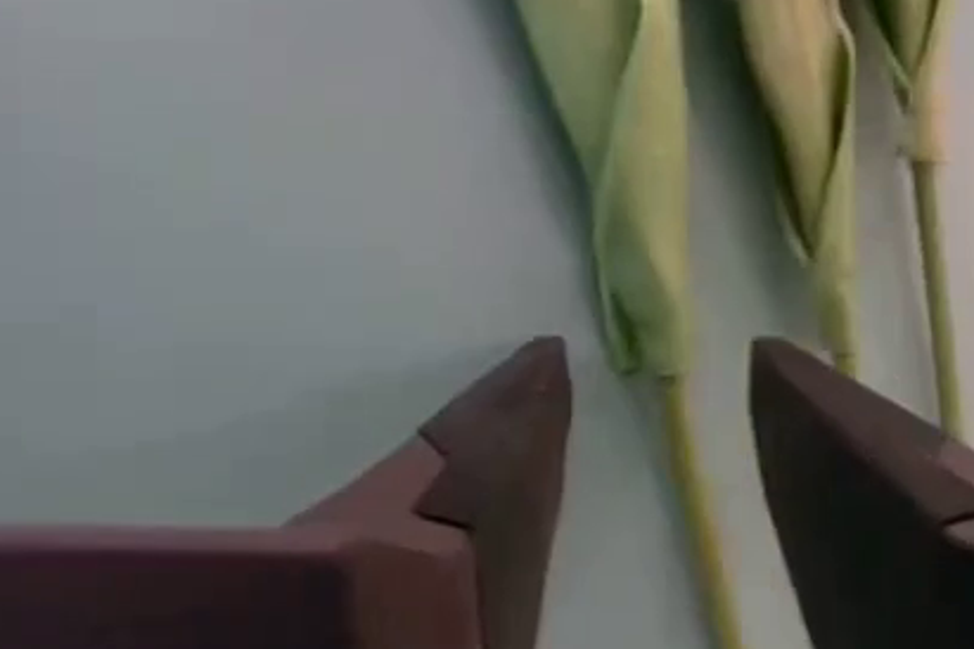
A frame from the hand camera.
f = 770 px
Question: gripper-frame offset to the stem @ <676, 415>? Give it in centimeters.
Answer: It's 0.2 centimetres to the right, 0.6 centimetres down and 0.1 centimetres back.

